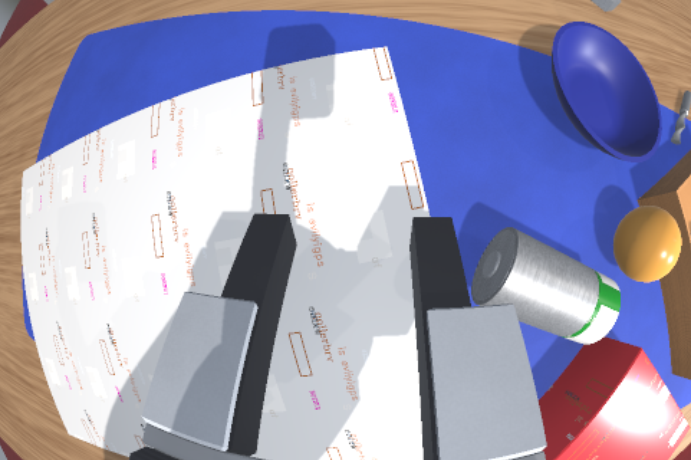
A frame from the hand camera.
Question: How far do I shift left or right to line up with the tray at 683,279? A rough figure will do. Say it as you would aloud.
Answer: right: nineteen centimetres

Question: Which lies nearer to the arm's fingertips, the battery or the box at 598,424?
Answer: the battery

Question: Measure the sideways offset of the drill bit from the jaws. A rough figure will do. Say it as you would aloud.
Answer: right: twenty-four centimetres

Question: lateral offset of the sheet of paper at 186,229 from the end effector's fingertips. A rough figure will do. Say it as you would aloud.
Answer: left: eight centimetres

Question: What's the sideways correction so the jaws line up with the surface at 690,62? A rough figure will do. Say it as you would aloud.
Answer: right: thirty-three centimetres

